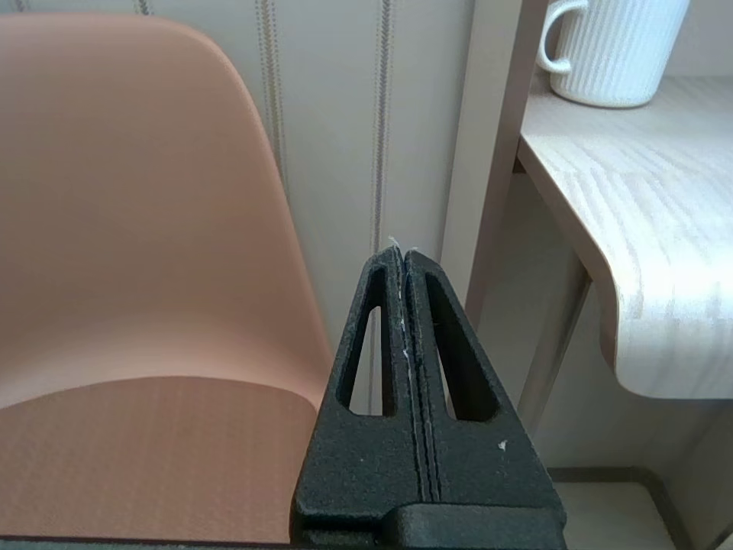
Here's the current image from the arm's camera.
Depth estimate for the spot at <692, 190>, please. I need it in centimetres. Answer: Roughly 31.0 cm
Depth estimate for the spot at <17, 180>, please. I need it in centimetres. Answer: Roughly 42.8 cm
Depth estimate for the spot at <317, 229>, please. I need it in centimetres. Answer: Roughly 61.3 cm
